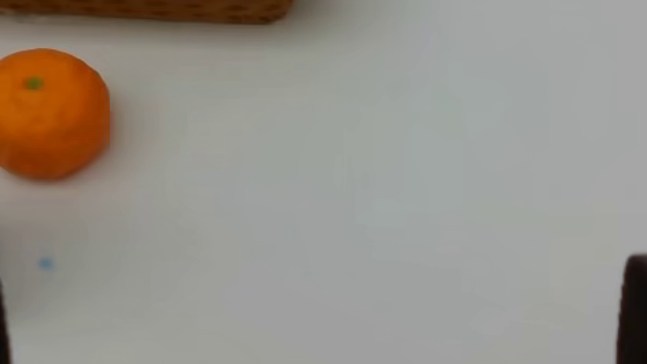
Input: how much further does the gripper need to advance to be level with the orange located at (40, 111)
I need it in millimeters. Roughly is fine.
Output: 299
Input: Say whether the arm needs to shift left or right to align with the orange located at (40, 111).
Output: left
